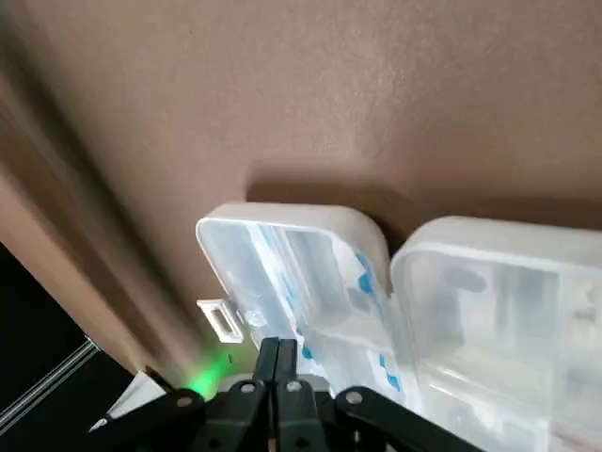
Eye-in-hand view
From the viewpoint of this photo, point <284, 29> is 9.3 centimetres away.
The distance from the camera to point <324, 428> comes out to 9.4 centimetres.
The distance separating point <576, 307> and point <483, 414> is roughly 5.5 centimetres.
The camera depth at point <311, 215> is 11.7 centimetres.
Comparing how far point <576, 307> and point <483, 414> are from the camera, the nearer is point <576, 307>.
